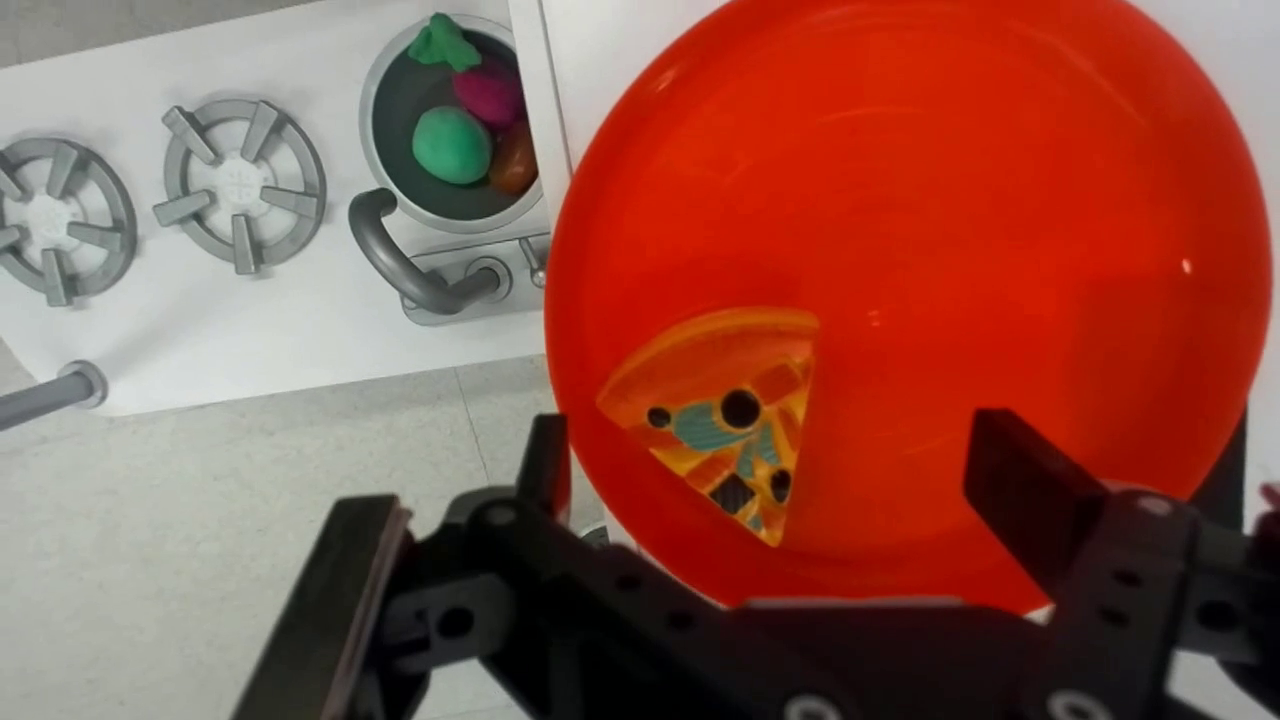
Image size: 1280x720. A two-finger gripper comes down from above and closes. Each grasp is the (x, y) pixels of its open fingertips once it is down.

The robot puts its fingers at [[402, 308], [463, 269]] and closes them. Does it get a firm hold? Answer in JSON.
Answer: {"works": true}

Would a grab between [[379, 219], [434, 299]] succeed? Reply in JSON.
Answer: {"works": false, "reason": "too_narrow"}

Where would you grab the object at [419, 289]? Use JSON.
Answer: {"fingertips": [[376, 296], [440, 225]]}

